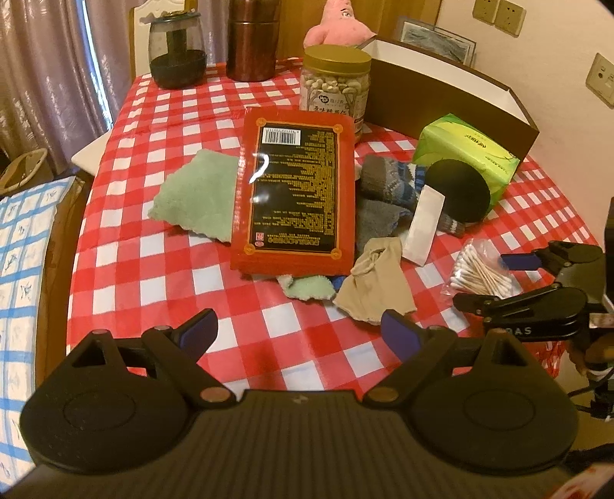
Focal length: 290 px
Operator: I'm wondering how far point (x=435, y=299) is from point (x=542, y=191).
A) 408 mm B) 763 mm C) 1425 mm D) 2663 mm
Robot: A)
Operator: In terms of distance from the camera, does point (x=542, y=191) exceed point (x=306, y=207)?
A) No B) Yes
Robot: B)
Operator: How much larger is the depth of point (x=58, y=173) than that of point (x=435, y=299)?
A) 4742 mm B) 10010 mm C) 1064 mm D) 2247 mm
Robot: C)
